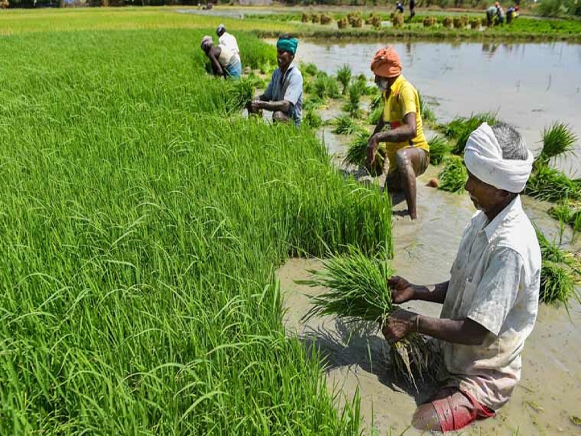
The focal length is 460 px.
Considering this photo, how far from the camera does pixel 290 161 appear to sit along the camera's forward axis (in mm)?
3654

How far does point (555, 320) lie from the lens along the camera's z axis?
2.60m

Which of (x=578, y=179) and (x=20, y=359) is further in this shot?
(x=578, y=179)

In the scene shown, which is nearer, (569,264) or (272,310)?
(272,310)

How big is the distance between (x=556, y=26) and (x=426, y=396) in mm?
27755

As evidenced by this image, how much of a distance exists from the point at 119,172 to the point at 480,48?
18.5 meters

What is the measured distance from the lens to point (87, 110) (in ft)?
16.1

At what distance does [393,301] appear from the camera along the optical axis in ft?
6.78

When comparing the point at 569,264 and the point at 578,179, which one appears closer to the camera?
the point at 569,264

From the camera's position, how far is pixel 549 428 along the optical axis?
6.20 feet

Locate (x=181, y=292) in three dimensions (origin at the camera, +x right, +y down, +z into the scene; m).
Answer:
(-0.50, 0.34, 2.08)

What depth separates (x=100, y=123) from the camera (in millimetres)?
4441

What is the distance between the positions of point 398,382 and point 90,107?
4.26 m

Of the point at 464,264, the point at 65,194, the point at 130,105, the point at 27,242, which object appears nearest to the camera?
the point at 464,264

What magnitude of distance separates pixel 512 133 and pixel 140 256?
177 centimetres

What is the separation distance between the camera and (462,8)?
135 ft

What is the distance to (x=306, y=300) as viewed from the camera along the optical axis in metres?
2.72

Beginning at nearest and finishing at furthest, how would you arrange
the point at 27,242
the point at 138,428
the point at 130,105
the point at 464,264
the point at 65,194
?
the point at 138,428 < the point at 464,264 < the point at 27,242 < the point at 65,194 < the point at 130,105

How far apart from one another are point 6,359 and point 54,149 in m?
2.41

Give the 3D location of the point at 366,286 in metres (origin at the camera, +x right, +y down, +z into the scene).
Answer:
(0.34, 0.31, 2.06)

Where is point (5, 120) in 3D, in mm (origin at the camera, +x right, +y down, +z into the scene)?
(-2857, -976, 4562)

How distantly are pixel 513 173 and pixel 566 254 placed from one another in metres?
1.99

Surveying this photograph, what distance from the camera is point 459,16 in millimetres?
29453
